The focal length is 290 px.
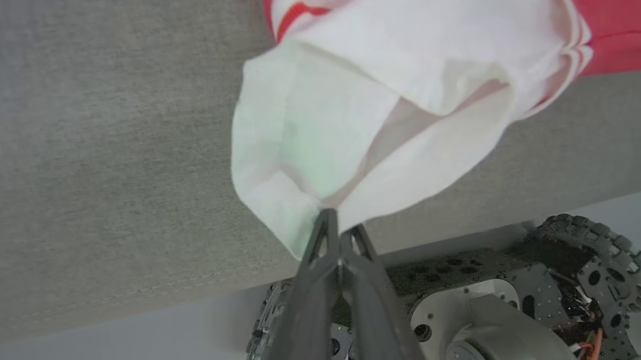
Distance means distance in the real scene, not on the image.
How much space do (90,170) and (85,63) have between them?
5.1cm

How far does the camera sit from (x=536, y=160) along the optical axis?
16.5cm

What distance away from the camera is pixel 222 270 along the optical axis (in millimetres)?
171

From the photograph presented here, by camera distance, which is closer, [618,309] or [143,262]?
[143,262]

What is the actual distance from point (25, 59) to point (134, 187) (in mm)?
76

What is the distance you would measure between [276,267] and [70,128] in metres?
0.125

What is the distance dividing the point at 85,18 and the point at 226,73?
6.6cm

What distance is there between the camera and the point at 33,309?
16.4cm

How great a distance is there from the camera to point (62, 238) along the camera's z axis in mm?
156

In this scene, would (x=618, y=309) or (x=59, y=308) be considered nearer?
(x=59, y=308)

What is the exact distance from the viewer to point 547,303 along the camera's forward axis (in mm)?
467

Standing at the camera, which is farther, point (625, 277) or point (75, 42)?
point (625, 277)

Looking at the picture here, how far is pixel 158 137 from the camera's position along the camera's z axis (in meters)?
0.147

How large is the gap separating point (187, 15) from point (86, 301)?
16.3cm

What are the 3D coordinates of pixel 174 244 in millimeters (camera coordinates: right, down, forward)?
(-79, 35, 164)

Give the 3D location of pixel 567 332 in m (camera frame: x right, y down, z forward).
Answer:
(0.440, 0.275, 0.477)

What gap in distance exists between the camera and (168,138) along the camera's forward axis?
0.484ft

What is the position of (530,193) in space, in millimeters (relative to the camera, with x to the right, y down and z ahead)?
(133, 9, 173)

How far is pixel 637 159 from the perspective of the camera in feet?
0.564

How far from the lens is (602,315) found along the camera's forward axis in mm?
456

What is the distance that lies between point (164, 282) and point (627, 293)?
2.242 ft
